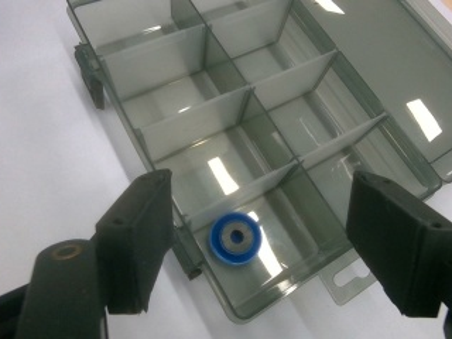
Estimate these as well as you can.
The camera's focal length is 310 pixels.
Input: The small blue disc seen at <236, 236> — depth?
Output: 17.4 cm
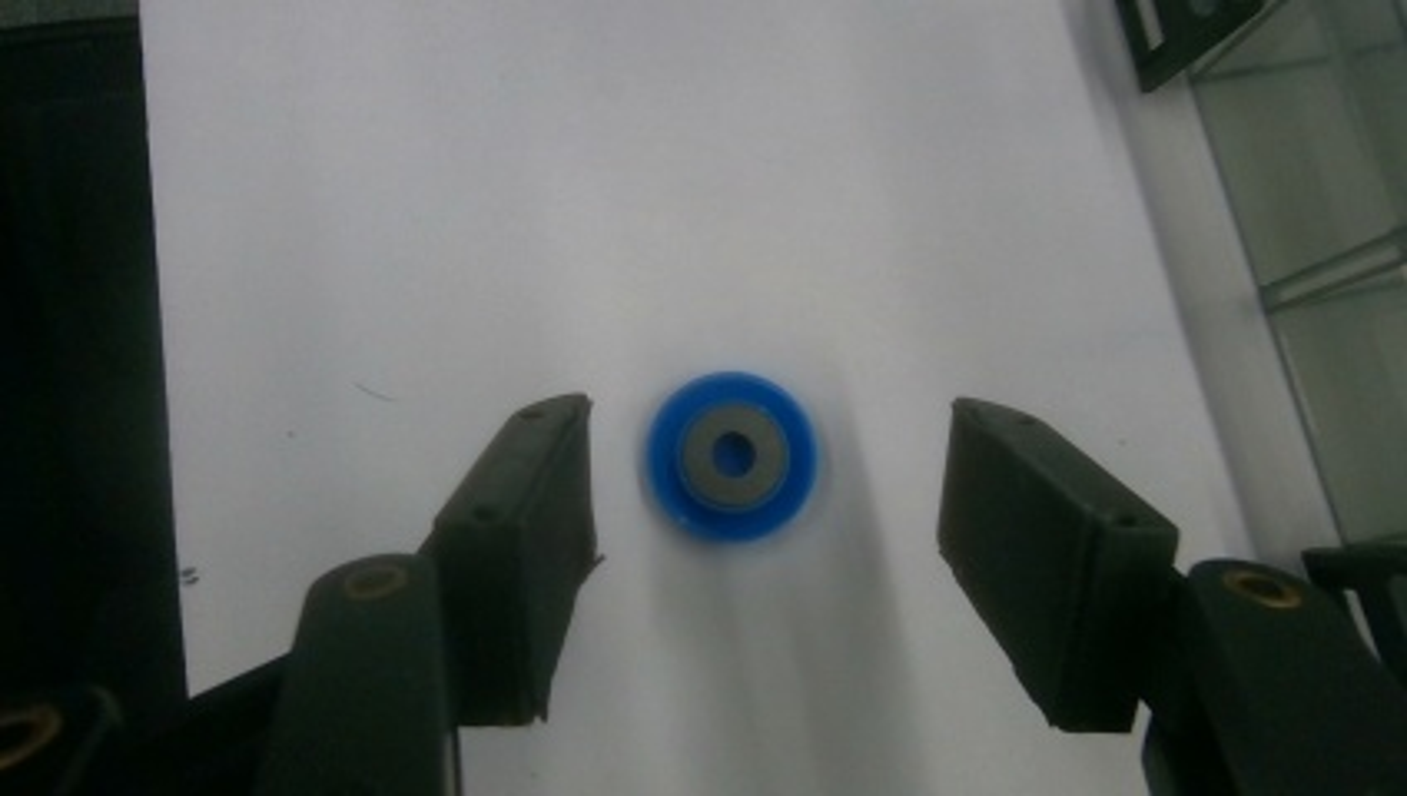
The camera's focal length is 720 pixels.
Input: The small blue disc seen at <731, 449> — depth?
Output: 12.7 cm
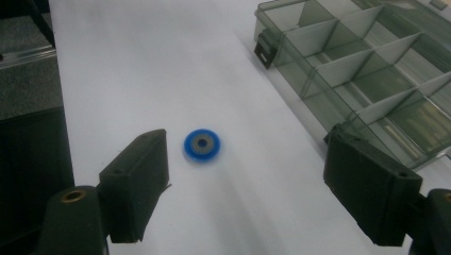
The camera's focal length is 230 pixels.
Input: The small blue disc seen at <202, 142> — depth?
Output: 18.9 cm
